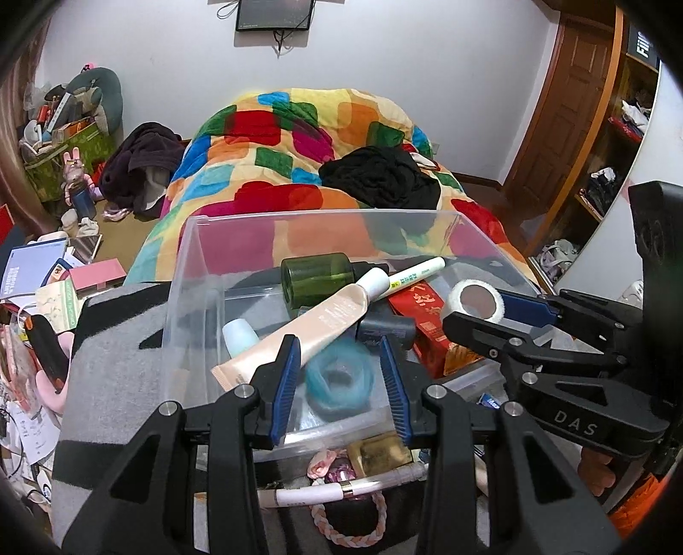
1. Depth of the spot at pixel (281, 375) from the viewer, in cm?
8.6 cm.
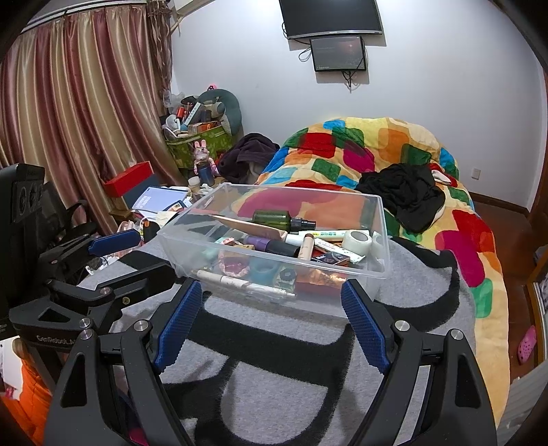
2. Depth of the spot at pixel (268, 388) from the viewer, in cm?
14.4 cm.
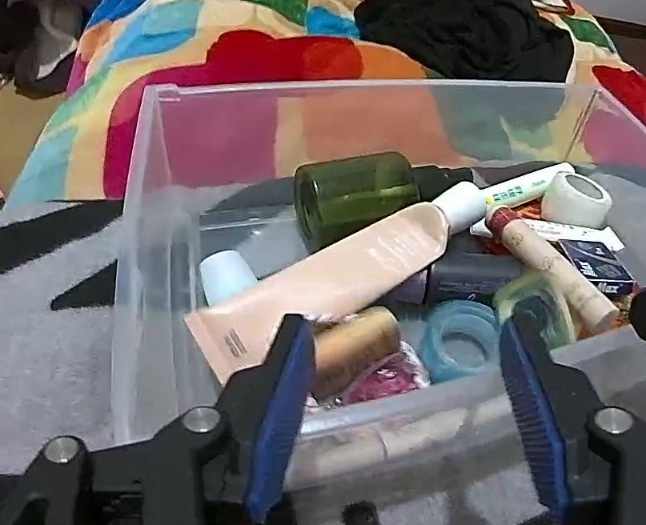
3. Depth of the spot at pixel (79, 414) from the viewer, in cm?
17.8 cm.
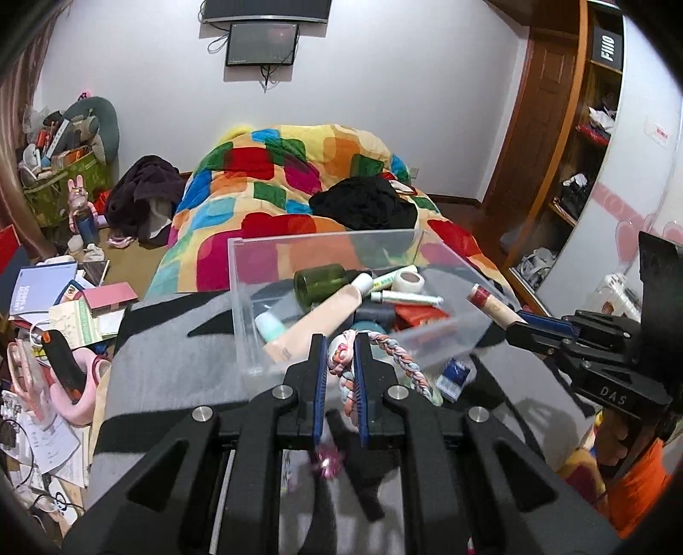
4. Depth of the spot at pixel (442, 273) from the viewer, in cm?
32.6 cm.
